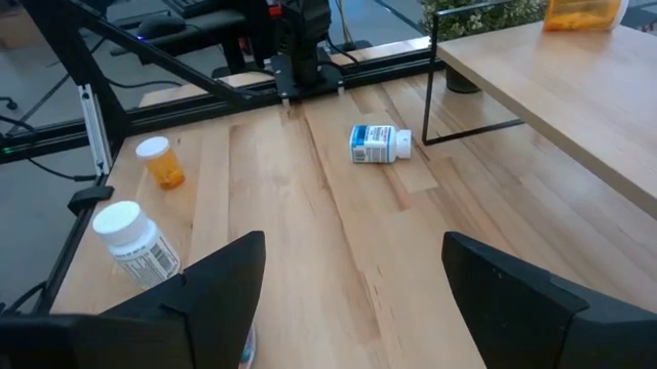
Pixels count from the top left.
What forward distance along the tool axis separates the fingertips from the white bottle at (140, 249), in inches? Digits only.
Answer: 7.3
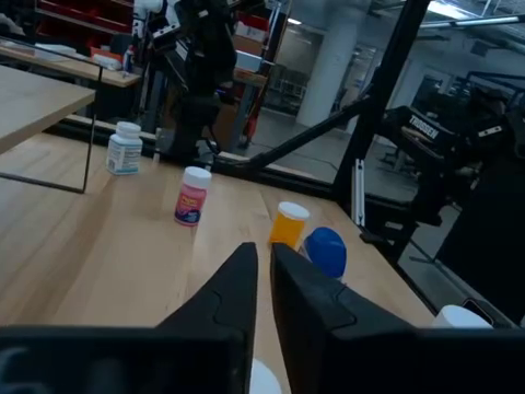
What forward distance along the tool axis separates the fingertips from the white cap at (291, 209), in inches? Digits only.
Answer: 14.4
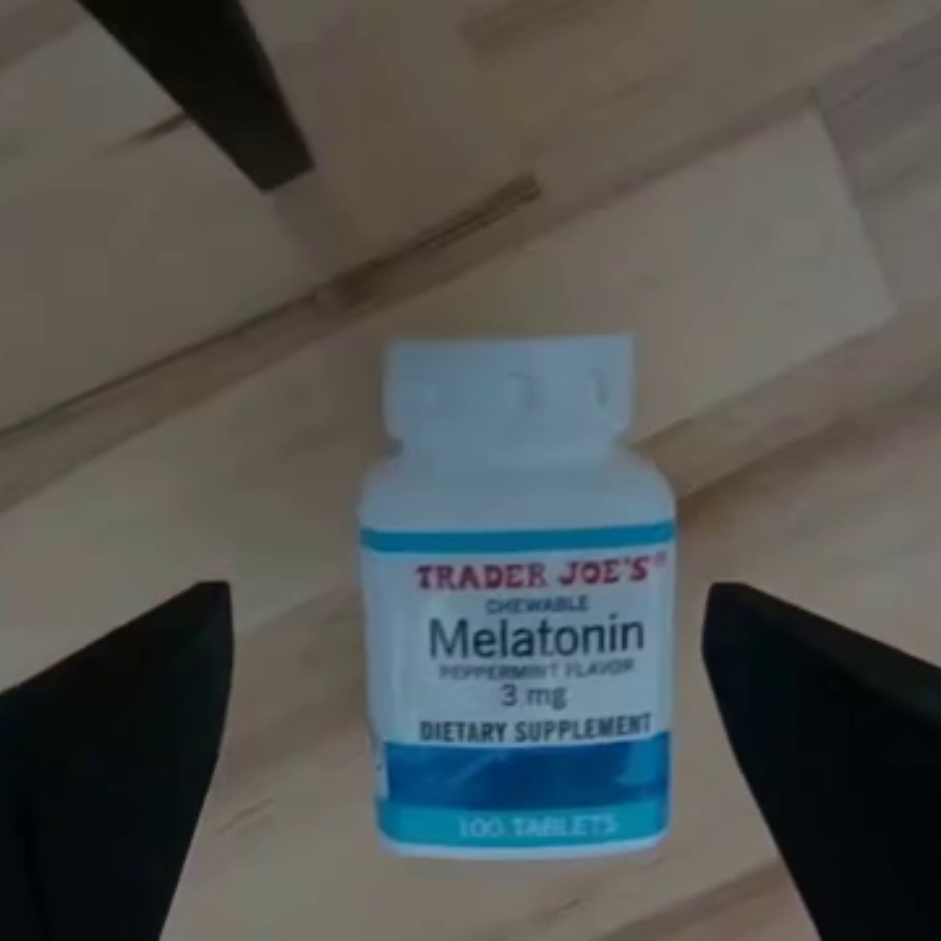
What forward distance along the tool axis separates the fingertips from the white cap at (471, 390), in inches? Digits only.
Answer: 0.9
